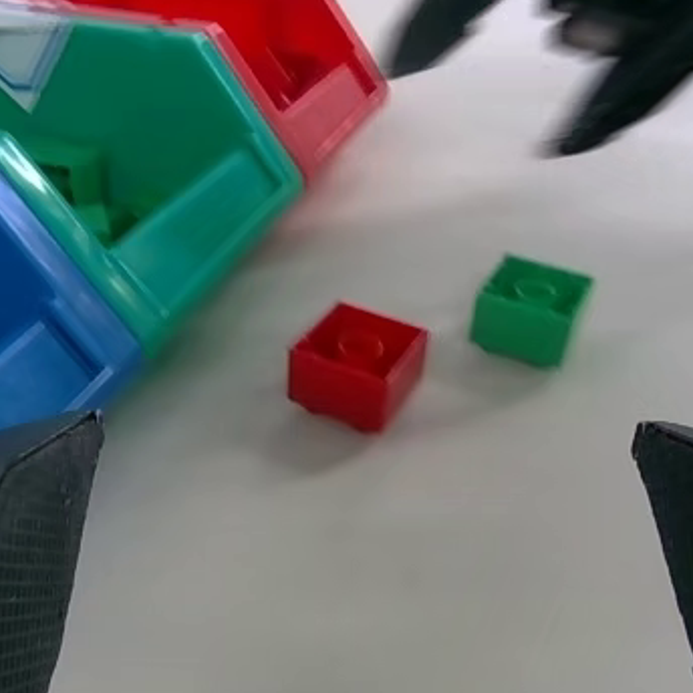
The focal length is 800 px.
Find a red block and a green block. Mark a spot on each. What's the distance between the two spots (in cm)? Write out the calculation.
Red block: pixel (357, 365), depth: about 21.8 cm
Green block: pixel (530, 301), depth: about 24.5 cm
Offset in the image plane: about 5.9 cm
Depth offset = 24.5 - 21.8 = 2.7 cm
Distance = sqrt(offset in the image plane^2 + depth offset^2) = sqrt(5.9^2 + 2.7^2) = 6.5 cm
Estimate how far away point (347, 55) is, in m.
0.329
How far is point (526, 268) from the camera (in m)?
0.254
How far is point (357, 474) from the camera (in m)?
0.209
